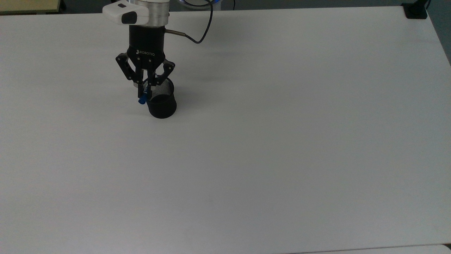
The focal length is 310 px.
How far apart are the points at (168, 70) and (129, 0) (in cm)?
16.5
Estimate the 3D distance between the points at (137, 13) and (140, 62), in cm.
11.9
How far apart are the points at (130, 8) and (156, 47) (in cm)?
9.8
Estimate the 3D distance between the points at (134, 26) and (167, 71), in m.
0.12
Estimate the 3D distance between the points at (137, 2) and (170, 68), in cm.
15.6
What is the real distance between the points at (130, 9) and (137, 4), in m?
0.02
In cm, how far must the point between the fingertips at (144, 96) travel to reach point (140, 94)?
1.5
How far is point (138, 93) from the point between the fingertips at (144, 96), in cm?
1.9
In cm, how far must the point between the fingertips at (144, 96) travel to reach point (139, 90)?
2.5
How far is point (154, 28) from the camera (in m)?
0.69
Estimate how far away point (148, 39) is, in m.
0.66
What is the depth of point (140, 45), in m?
0.67
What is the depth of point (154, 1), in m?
0.62
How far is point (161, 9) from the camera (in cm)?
63.6
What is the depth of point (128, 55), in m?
0.71
